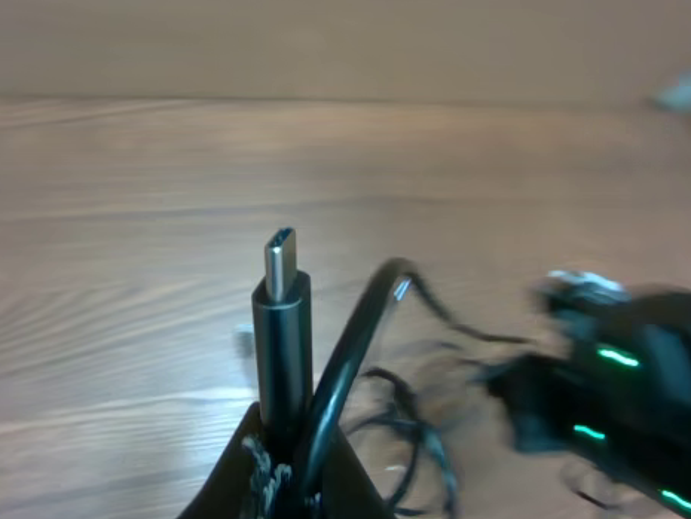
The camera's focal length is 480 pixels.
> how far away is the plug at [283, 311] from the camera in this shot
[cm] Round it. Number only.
8
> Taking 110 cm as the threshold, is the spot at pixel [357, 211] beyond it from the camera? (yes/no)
no
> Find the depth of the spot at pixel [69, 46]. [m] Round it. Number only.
0.50
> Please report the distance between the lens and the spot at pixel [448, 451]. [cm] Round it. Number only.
55
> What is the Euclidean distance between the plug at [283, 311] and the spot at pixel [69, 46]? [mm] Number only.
568
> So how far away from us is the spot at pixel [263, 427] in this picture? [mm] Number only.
83
